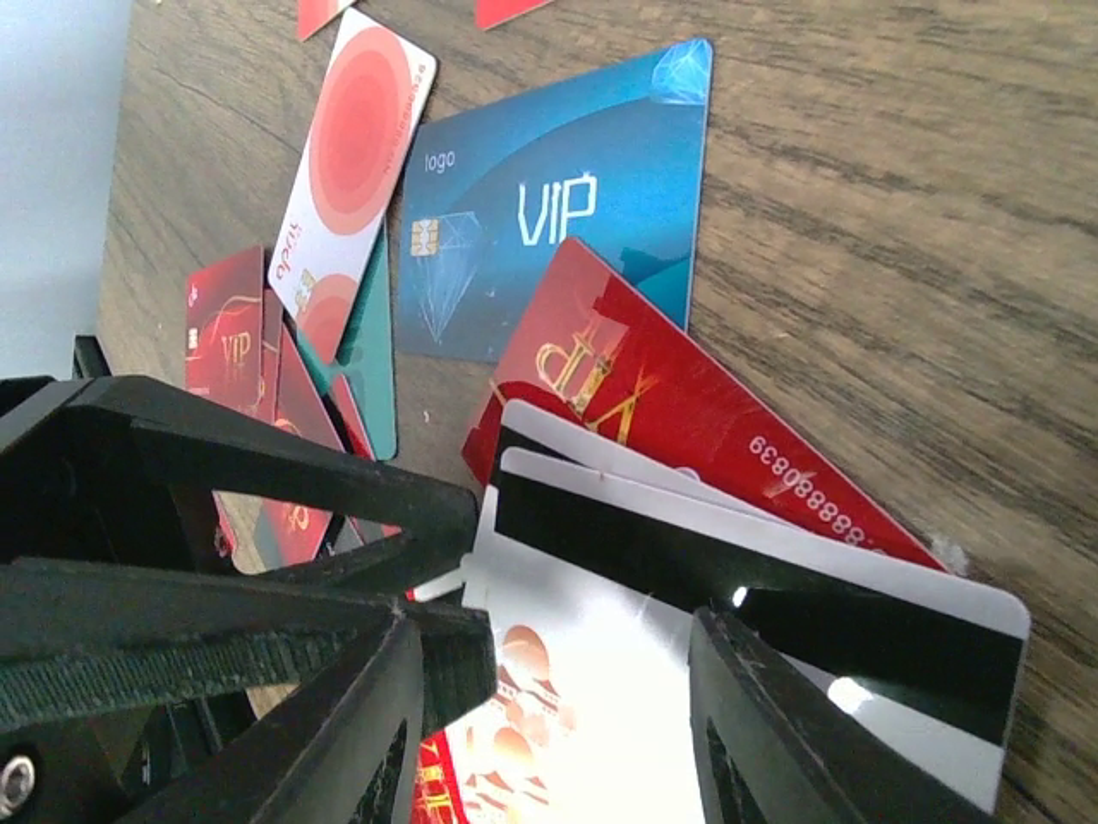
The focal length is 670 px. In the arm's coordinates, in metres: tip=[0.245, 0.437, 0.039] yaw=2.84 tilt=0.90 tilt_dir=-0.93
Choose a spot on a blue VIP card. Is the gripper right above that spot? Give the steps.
Blue VIP card: at (592, 155)
Going straight down, the gripper lands at: (645, 626)
Gap right in the picture ≈ -0.011 m
Gap up in the picture ≈ 0.082 m
Picture right, in the arm's axes = (cos(yaw), sin(yaw)) = (cos(2.84), sin(2.84)) = (-0.955, 0.297)
Picture up, in the arm's axes = (-sin(yaw), cos(yaw)) = (-0.297, -0.955)
Move = gap right * picture right + gap up * picture up = -0.011 * (-0.955, 0.297) + 0.082 * (-0.297, -0.955) = (-0.014, -0.082) m
Goal = tip + move = (0.245, 0.437) + (-0.014, -0.082) = (0.231, 0.355) m
Length of the move = sqrt((-0.014)^2 + (-0.082)^2) = 0.083 m
Lined up (within 0.02 m)? 0.083 >= 0.02, so no
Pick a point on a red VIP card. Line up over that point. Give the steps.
Red VIP card: at (596, 359)
Going straight down, the gripper lands at: (645, 626)
Gap right in the picture ≈ -0.011 m
Gap up in the picture ≈ 0.045 m
Picture right, in the arm's axes = (cos(yaw), sin(yaw)) = (cos(2.84), sin(2.84)) = (-0.955, 0.297)
Picture up, in the arm's axes = (-sin(yaw), cos(yaw)) = (-0.297, -0.955)
Move = gap right * picture right + gap up * picture up = -0.011 * (-0.955, 0.297) + 0.045 * (-0.297, -0.955) = (-0.003, -0.046) m
Goal = tip + move = (0.245, 0.437) + (-0.003, -0.046) = (0.242, 0.391) m
Length of the move = sqrt((-0.003)^2 + (-0.046)^2) = 0.046 m
Lined up to begin with (within 0.02 m)? 0.046 >= 0.02, so no
